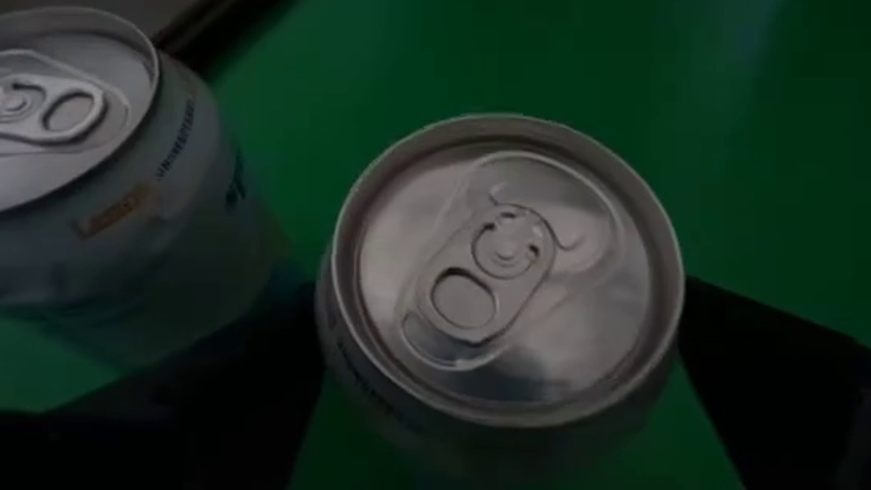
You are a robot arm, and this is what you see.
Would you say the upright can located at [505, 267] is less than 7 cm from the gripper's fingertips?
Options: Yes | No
Yes
